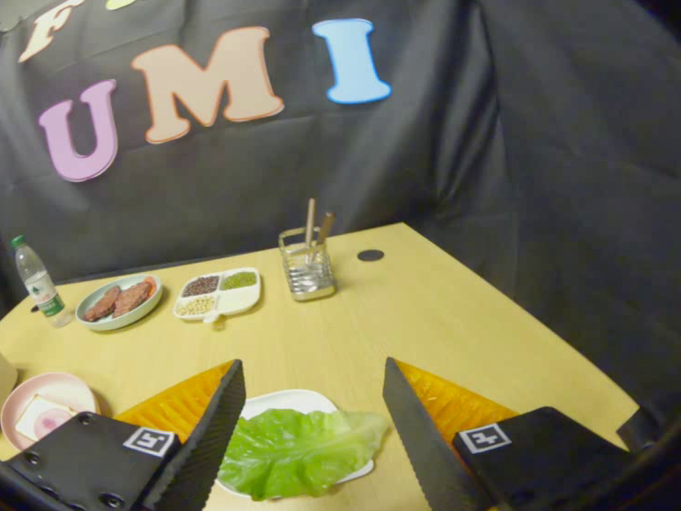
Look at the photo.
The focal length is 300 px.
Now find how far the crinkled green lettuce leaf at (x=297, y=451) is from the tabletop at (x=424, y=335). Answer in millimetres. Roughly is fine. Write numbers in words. Two hundred twenty-seven millimetres
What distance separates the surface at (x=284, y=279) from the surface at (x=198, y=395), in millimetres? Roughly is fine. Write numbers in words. Four hundred seventy-six millimetres
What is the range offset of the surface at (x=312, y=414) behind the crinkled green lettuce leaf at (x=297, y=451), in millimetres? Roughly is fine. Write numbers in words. Forty-six millimetres
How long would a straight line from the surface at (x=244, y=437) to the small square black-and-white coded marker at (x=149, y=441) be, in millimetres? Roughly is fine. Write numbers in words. Two hundred twenty-two millimetres
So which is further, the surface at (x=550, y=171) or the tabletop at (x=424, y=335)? The surface at (x=550, y=171)
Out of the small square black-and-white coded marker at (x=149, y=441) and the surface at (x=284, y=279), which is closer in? The small square black-and-white coded marker at (x=149, y=441)
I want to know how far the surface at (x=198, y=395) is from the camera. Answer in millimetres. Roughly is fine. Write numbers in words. Ninety-eight millimetres
